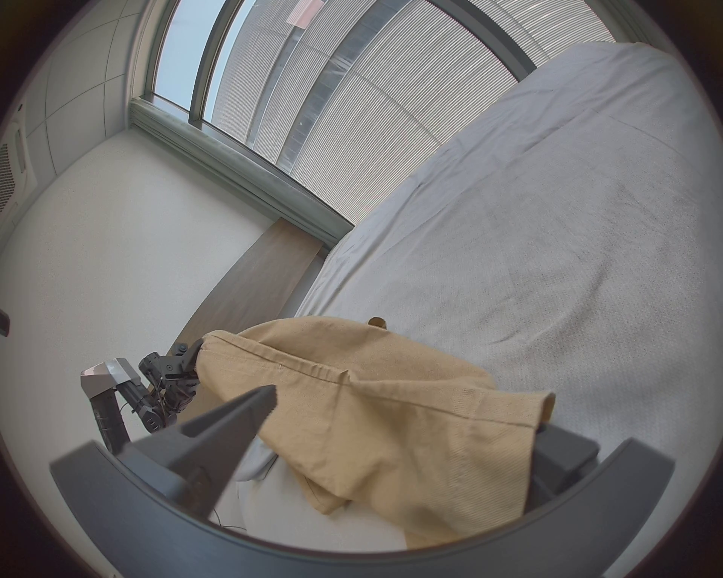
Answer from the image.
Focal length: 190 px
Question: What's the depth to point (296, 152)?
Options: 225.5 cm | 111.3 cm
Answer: 111.3 cm

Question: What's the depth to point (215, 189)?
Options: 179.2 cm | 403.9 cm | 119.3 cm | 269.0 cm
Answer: 119.3 cm

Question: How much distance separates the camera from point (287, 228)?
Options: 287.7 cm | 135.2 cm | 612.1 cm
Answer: 135.2 cm

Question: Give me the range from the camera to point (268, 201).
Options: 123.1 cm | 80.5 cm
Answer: 123.1 cm

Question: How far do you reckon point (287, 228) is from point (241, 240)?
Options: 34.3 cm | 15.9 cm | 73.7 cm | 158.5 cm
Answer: 34.3 cm

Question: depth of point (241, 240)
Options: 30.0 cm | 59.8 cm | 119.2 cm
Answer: 119.2 cm

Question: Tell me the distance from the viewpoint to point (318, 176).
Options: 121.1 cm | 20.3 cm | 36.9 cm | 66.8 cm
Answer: 121.1 cm

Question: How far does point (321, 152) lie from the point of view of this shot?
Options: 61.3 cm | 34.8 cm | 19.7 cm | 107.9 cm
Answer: 107.9 cm

